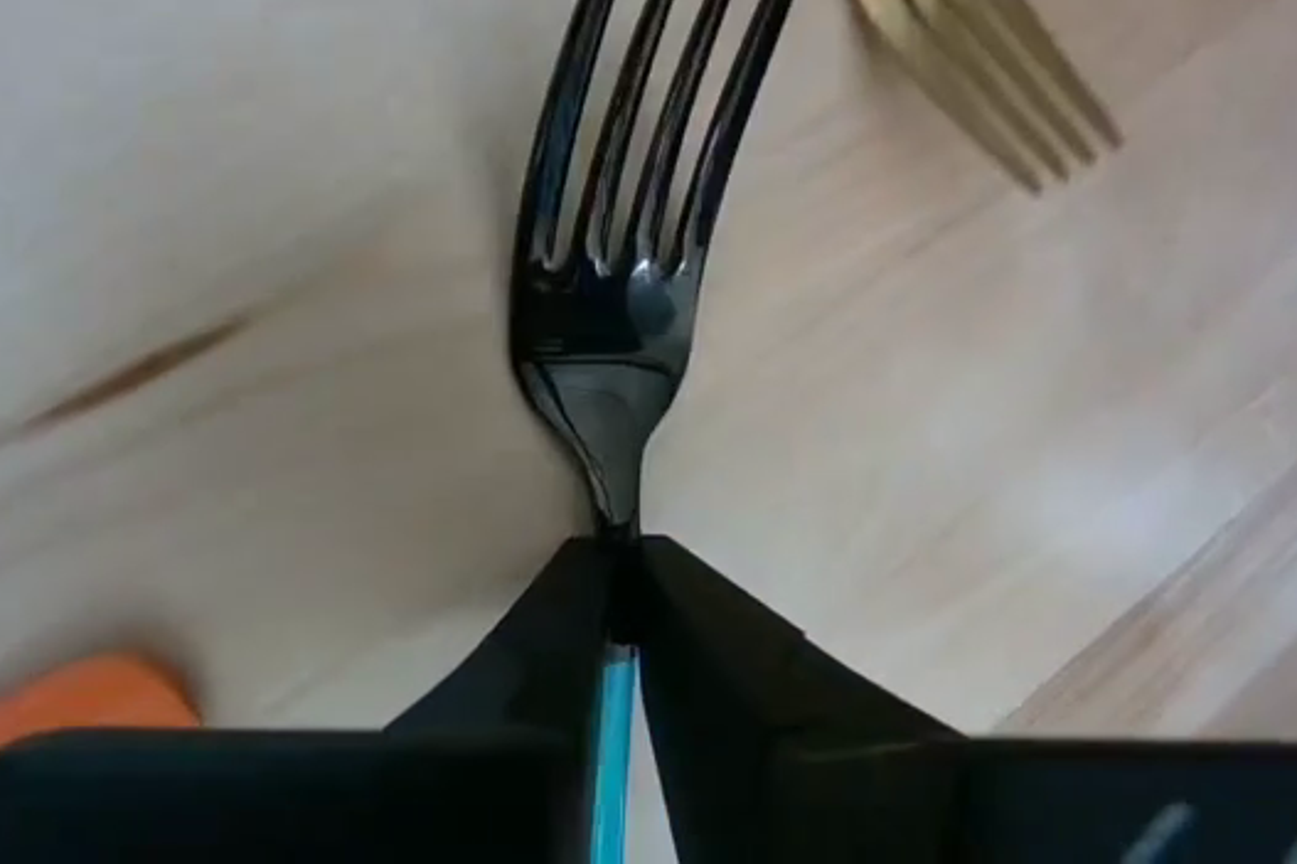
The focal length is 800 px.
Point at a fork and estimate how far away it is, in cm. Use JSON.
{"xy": [606, 299], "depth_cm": 9.7}
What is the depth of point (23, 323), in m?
0.082
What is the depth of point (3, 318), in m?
0.081
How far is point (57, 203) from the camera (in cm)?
8.0
